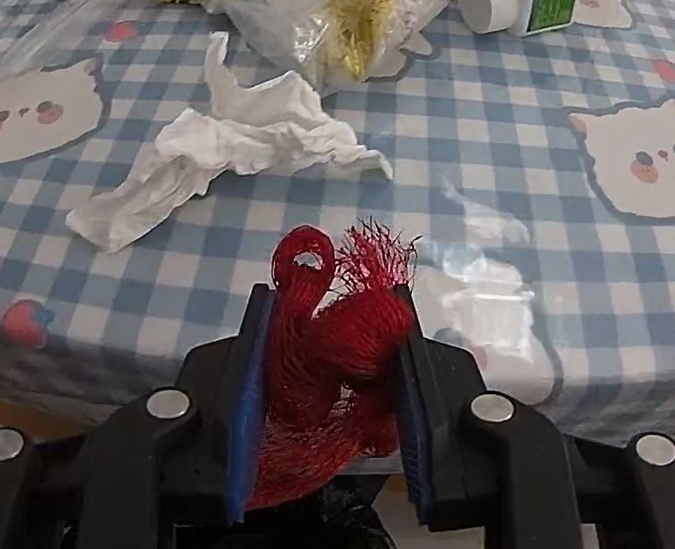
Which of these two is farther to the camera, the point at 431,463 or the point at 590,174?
the point at 590,174

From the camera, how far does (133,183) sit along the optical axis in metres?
0.206

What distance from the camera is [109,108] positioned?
0.835 feet

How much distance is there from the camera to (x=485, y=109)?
0.254 metres

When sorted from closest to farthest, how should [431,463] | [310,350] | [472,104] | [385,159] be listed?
[431,463] < [310,350] < [385,159] < [472,104]

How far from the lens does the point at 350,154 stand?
0.697 feet

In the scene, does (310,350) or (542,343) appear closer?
(310,350)

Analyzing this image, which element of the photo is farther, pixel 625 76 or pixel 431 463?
pixel 625 76

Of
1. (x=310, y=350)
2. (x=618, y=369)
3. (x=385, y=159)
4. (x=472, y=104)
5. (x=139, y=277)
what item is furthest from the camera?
(x=472, y=104)

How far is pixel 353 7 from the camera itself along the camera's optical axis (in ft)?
0.744

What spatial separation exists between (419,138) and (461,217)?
4.8 centimetres

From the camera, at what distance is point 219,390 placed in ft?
0.277

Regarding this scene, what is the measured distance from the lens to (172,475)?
70 millimetres

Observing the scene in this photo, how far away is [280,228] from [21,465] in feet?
0.535

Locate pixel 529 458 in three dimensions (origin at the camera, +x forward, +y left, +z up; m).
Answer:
(0.068, -0.026, -0.026)

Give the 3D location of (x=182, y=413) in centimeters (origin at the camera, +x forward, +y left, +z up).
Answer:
(7.6, 2.2, -2.1)

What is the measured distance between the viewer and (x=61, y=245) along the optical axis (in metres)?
0.211

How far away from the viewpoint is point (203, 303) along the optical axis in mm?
199

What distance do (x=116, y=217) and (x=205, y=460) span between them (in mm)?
156

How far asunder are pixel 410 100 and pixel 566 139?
0.264 feet

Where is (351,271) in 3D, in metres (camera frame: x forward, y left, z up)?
(0.123, -0.003, 0.001)

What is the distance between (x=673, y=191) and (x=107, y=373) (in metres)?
0.265

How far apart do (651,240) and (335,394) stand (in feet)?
0.570
